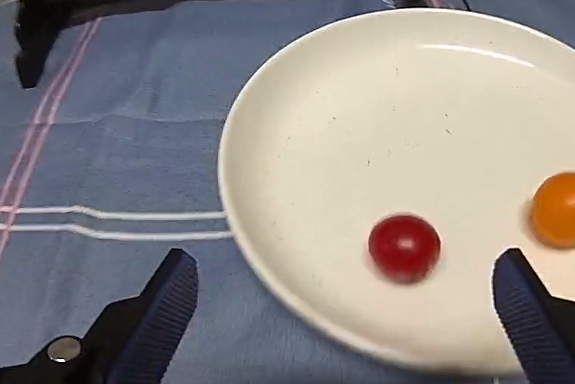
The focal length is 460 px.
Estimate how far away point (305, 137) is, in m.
0.28
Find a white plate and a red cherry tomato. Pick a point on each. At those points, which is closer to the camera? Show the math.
White plate: at (426, 86), depth ≈ 31.0 cm
Red cherry tomato: at (404, 246), depth ≈ 19.9 cm
Compare the depths: 19.9 < 31.0
Closer to the camera: red cherry tomato
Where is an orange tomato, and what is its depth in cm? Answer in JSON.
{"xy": [569, 209], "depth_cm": 20.2}
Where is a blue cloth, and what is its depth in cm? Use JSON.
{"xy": [48, 168], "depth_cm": 26.7}
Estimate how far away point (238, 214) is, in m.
0.21
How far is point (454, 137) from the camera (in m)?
0.28
